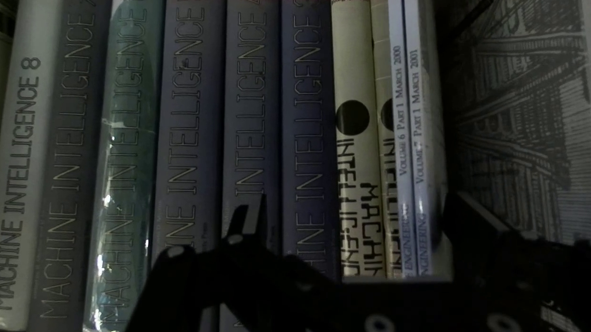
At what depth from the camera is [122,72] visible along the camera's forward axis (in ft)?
0.718

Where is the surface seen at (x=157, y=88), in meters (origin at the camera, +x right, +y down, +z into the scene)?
(-0.094, -0.053, 0.220)

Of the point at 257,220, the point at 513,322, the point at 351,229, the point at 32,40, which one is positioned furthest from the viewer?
the point at 32,40

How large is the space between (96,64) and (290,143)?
0.146 metres

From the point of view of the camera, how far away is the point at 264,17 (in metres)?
0.222

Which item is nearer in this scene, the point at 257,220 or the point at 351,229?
the point at 257,220

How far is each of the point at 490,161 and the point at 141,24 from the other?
0.239 m

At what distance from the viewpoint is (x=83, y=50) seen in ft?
0.737

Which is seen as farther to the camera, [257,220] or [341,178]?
[341,178]

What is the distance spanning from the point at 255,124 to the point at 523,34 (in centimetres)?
15.5

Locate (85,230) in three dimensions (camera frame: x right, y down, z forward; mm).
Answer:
(-141, 44, 216)

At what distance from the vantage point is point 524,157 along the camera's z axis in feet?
0.538

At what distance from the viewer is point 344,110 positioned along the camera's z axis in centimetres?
21.5

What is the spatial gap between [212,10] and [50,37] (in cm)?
12.0

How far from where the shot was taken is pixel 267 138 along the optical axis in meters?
0.215

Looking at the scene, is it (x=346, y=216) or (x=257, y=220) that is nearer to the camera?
(x=257, y=220)

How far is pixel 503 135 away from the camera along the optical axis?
17.6 centimetres

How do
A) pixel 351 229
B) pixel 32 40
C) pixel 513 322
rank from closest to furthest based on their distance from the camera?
pixel 513 322
pixel 351 229
pixel 32 40

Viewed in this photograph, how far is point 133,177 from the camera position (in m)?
0.213

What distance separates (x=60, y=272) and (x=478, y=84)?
290 millimetres

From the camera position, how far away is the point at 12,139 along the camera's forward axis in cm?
22.8

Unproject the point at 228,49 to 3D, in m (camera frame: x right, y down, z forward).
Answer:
(-0.046, -0.080, 0.221)

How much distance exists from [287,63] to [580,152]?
6.37 inches
